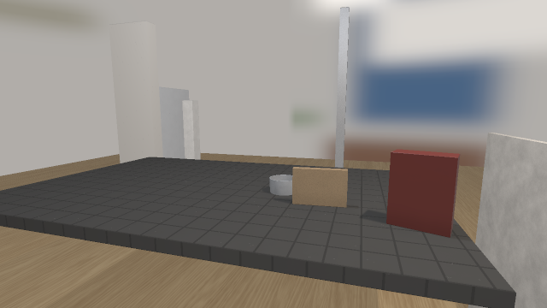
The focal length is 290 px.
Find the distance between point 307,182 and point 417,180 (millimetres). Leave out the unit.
243
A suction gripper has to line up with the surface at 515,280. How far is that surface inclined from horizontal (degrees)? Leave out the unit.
90
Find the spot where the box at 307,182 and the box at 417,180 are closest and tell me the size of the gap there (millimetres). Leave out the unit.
103
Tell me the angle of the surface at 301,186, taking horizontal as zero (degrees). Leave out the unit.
90
